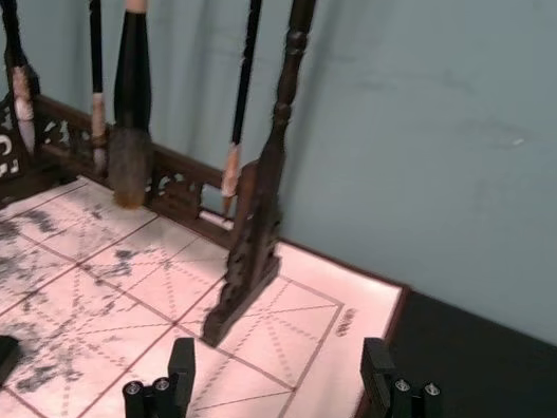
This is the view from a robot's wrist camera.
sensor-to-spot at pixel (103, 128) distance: 12.3 inches
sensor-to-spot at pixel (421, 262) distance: 15.5 inches
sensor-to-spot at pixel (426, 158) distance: 14.0 inches
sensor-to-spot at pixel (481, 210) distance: 14.1 inches
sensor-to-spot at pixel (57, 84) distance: 18.3 inches
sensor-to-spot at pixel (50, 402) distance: 9.2 inches
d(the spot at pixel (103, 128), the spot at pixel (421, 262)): 11.9 inches
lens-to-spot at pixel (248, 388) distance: 10.6 inches
